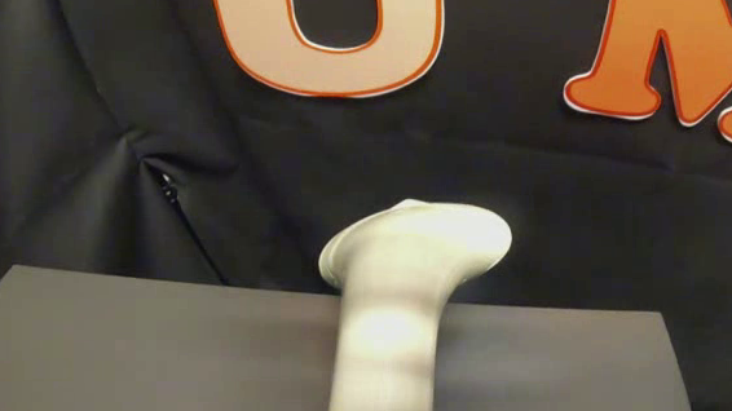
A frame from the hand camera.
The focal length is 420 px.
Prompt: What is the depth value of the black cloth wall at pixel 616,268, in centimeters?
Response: The camera is 57.3 cm from the black cloth wall at pixel 616,268.

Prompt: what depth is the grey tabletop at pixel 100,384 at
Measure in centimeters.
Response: Around 18.2 cm.

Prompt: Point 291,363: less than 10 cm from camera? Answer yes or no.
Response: No

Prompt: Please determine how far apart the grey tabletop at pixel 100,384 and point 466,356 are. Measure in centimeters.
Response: Around 20.2 cm.

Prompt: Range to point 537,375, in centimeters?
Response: Point 537,375 sits about 17.2 cm away.

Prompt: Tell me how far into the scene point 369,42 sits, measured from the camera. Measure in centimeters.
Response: I'd estimate 47.6 cm.

